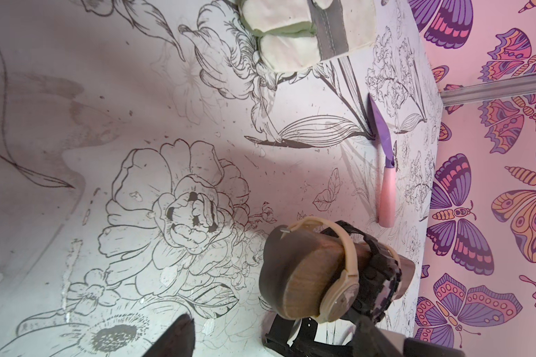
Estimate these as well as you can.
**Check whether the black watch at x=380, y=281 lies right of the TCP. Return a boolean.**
True

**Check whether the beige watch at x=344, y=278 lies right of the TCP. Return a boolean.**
True

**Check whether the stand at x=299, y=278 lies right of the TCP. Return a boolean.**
True

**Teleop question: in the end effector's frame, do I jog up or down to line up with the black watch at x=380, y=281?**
Down

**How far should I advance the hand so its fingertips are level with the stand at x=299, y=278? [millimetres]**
Approx. 31 mm

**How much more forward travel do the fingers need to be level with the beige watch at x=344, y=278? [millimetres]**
Approx. 44 mm

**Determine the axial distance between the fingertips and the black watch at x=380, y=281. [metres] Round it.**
Approx. 0.06 m

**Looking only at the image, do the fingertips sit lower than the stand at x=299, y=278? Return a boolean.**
True

